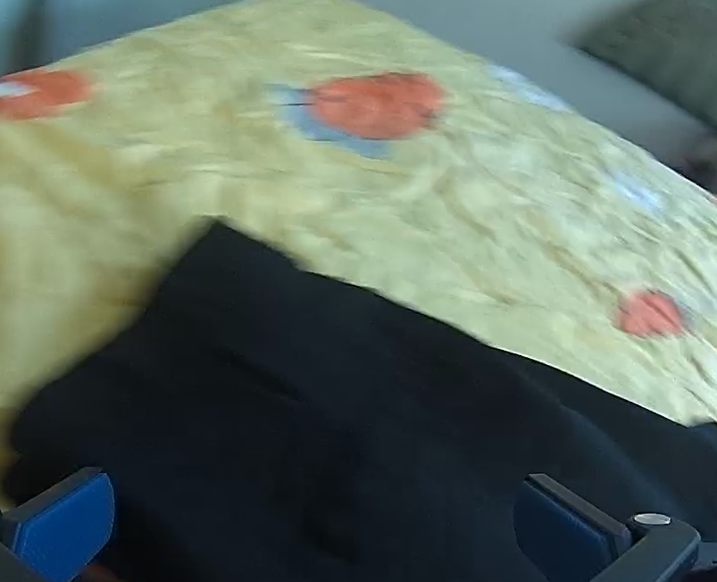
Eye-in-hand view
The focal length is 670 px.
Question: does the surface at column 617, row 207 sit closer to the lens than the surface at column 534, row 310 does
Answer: No.

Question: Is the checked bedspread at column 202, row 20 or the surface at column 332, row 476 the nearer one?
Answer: I'd need a view that shows the checked bedspread, and this one doesn't.

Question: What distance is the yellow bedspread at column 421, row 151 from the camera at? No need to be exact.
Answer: The photo places the yellow bedspread at column 421, row 151 at a depth of 47 cm.

